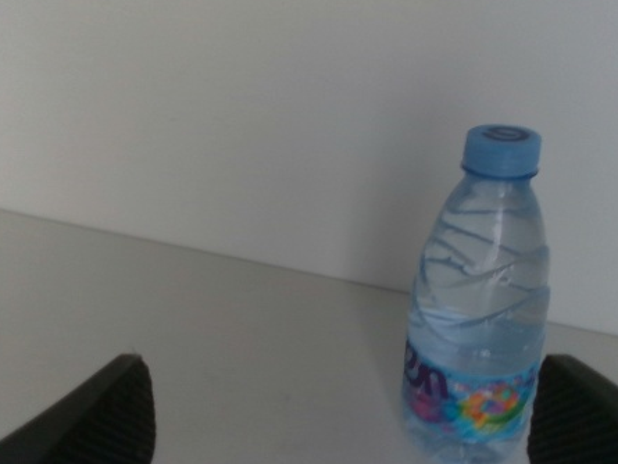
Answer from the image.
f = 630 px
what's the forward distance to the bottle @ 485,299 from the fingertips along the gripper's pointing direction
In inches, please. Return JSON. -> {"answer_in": 6.2}
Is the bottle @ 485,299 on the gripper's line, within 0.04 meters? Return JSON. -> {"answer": false}
